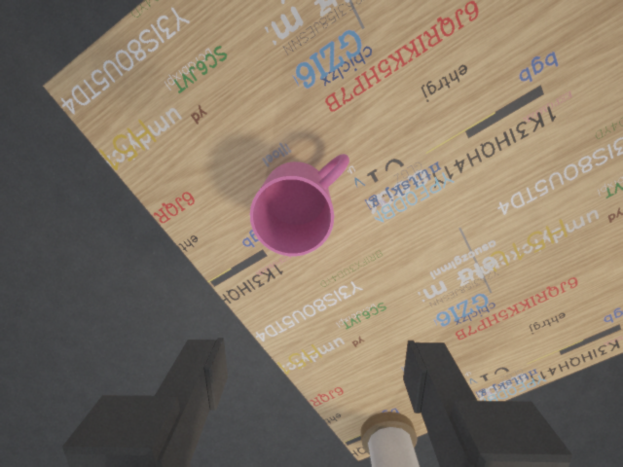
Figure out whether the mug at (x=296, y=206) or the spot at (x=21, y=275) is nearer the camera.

the mug at (x=296, y=206)

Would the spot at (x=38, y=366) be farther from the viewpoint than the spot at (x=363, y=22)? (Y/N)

Y

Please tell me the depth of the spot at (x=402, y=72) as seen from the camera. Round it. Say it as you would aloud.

thirty-four centimetres

